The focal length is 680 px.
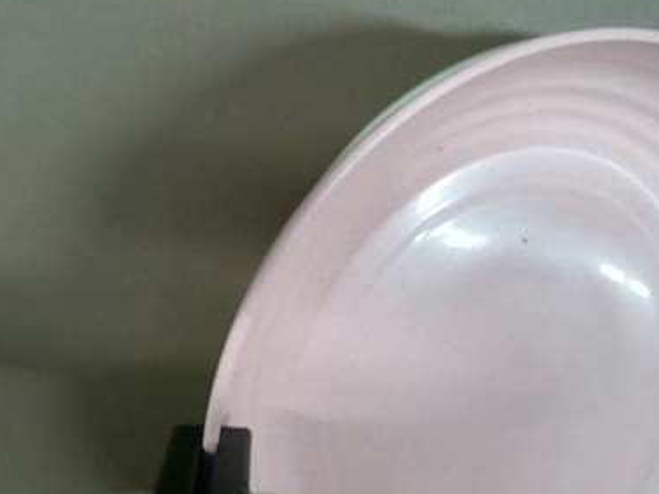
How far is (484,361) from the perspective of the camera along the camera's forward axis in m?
0.213

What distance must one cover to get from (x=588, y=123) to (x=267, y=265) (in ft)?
0.313

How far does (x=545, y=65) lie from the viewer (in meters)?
0.173

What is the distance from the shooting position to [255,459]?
17.5 cm

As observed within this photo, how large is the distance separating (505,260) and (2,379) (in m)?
0.159

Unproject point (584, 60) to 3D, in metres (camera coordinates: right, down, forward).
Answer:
(0.062, -0.046, 0.174)

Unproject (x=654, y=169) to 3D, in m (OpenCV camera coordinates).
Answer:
(0.091, -0.022, 0.202)

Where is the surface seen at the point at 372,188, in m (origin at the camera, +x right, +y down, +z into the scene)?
(0.010, -0.015, 0.175)

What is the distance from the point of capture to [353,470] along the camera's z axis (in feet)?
0.646

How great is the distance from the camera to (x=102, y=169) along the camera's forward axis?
19.8 cm

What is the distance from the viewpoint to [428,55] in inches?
8.55

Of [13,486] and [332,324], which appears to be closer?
[332,324]

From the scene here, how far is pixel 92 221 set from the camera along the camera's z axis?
201mm

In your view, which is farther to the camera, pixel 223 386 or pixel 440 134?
pixel 440 134

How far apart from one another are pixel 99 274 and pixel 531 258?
131 mm

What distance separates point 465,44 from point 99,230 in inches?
5.07

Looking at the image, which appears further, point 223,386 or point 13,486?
point 13,486

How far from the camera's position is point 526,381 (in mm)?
219

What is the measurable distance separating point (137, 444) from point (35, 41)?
13.2 centimetres

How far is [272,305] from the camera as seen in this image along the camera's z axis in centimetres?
17.0

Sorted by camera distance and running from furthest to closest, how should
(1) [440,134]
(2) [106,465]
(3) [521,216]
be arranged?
(2) [106,465]
(3) [521,216]
(1) [440,134]

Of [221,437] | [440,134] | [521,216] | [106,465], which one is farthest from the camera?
[106,465]

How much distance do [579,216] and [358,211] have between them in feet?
0.230
